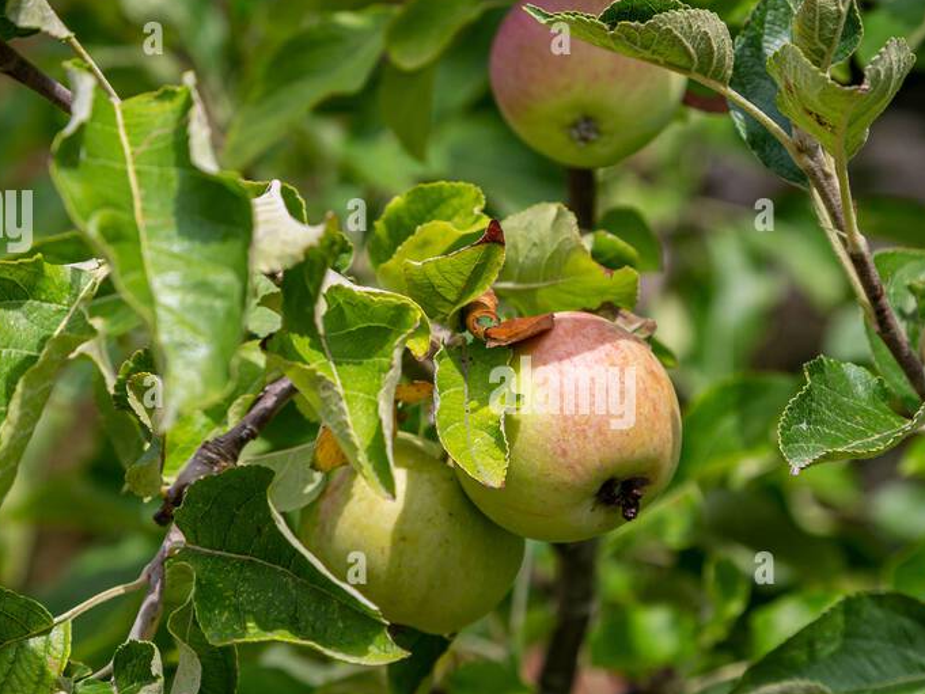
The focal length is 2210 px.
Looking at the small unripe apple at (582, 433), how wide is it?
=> 5.8 cm.
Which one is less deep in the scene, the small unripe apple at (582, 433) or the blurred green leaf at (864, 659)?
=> The small unripe apple.
